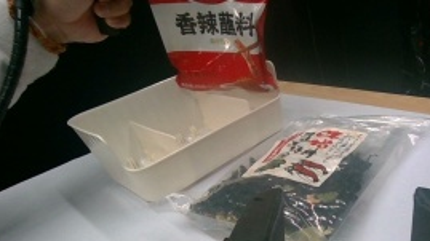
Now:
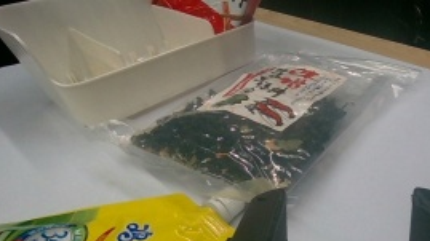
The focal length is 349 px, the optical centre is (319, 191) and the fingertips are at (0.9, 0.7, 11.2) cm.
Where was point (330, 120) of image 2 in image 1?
[359, 172]
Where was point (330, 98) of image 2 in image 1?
[355, 152]
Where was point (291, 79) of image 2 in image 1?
[319, 140]
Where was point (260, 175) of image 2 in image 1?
[306, 225]
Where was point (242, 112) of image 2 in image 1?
[282, 174]
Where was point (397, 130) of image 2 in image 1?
[419, 173]
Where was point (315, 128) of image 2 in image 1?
[347, 180]
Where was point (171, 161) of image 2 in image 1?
[227, 223]
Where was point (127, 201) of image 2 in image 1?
out of view
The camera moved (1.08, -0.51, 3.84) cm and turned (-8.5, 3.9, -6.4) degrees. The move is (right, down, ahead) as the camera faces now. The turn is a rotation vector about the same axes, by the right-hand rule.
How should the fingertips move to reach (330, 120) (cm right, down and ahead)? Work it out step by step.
In image 1: (359, 172)
Lens distortion: small
Without the rotation = (359, 172) rotated by (8.5, -3.9, 6.4) degrees = (340, 123)
Shift in x = 340 − 330 = 10 px
Pixels from centre = 340 − 319 = 21 px
Depth = (focal length × move right − pixels from centre × move ahead) ÷ shift = (349 × 1.08 − 21 × 3.84) ÷ 10 = (376.92 − 80.64) ÷ 10 = 296.28 ÷ 10 = 29.6 cm
Right of the camera = (x − centre x) × depth ÷ focal length = (330 − 319) × 29.6 ÷ 349 = 0.9 cm
Down from the camera = (y − centre y) × depth ÷ focal length = (120 − 191) × 29.6 ÷ 349 = -6.0 cm
From the fingertips = (right, down, depth) − fingertips = (0.9, -6.0, 29.6) − (0.9, 0.7, 11.2) = (0.0, -6.7, 18.4) cm
Would the fingertips close on that exact spot? no
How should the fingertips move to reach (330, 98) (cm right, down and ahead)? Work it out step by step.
In image 1: (355, 152)
Lens distortion: small
Without the rotation = (355, 152) rotated by (8.5, -3.9, 6.4) degrees = (339, 102)
Shift in x = 339 − 330 = 9 px, too small to triangulate
Depth by eye ≈ 31.7 cm
Right of the camera = (x − centre x) × depth ÷ focal length = (330 − 319) × 31.7 ÷ 349 = 1.0 cm
Down from the camera = (y − centre y) × depth ÷ focal length = (98 − 191) × 31.7 ÷ 349 = -8.4 cm
From the fingertips = (right, down, depth) − fingertips = (1.0, -8.4, 31.7) − (0.9, 0.7, 11.2) = (0.1, -9.1, 20.5) cm
Would the fingertips close on that exact spot? no
